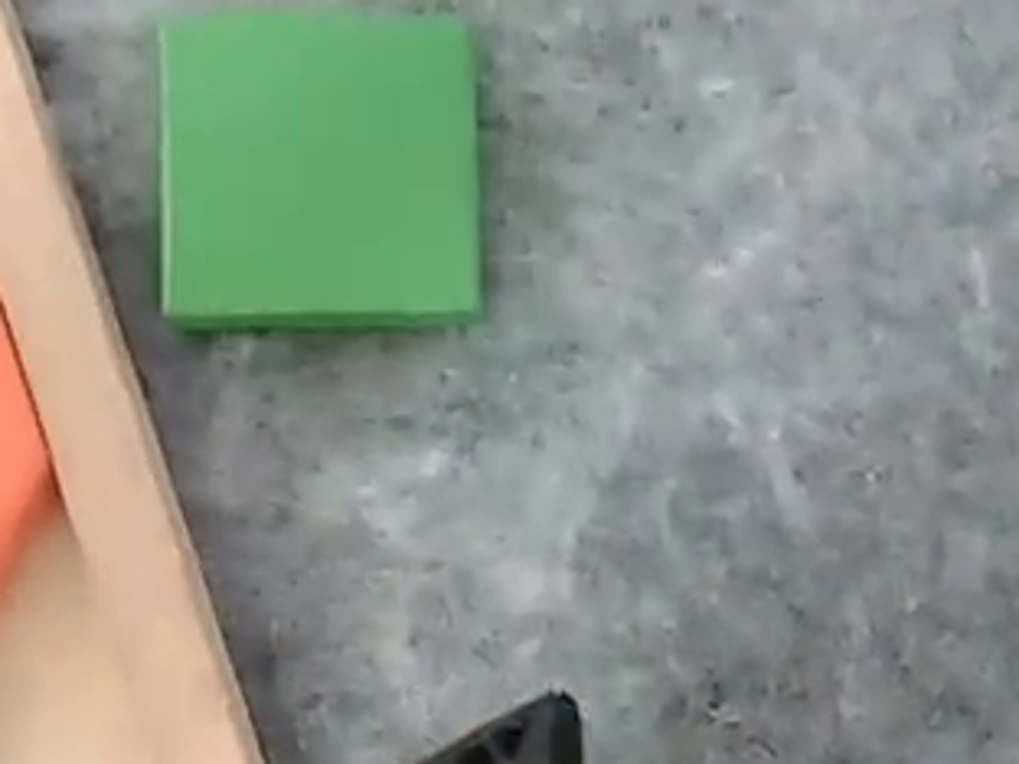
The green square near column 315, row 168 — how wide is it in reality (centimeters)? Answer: 3.6
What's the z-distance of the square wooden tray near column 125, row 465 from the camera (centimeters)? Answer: 16.3
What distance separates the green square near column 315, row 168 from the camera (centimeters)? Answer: 16.9
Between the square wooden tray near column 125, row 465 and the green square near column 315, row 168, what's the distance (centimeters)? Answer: 4.0
